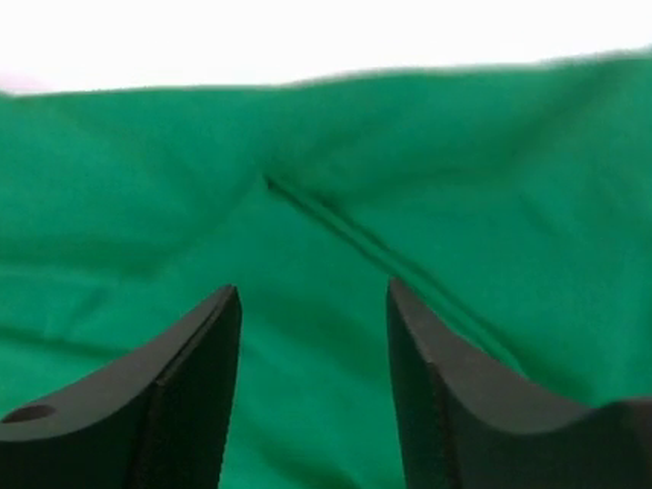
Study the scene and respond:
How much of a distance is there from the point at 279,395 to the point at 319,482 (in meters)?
0.043

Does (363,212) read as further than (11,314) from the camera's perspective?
No

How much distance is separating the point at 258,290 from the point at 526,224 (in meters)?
0.109

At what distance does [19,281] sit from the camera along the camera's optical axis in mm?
290

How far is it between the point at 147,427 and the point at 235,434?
0.203 meters

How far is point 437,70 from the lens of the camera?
0.208m

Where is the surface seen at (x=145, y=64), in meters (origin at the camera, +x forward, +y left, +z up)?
(0.245, 0.075, 0.074)

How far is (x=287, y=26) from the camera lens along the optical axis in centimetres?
22.3

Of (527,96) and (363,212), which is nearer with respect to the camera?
(527,96)

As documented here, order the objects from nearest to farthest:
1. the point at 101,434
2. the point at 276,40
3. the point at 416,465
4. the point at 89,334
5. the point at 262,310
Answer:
the point at 101,434 → the point at 416,465 → the point at 276,40 → the point at 262,310 → the point at 89,334

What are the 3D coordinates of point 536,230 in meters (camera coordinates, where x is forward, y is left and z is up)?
(0.210, -0.074, 0.005)

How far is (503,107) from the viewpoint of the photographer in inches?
7.96

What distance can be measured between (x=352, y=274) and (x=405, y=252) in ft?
0.077

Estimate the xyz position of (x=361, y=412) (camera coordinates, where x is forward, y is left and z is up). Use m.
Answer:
(0.250, -0.015, -0.069)

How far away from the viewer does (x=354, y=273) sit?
235mm

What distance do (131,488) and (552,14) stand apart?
0.187 metres

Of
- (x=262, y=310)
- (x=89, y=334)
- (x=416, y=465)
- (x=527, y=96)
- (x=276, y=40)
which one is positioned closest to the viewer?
(x=416, y=465)

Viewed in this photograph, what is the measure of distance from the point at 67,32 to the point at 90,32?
0.039 ft

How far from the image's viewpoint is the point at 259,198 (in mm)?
238

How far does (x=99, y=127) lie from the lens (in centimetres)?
25.5

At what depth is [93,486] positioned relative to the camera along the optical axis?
2.55 inches

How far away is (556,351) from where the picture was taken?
8.65 inches

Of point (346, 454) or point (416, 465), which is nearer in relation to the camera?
point (416, 465)
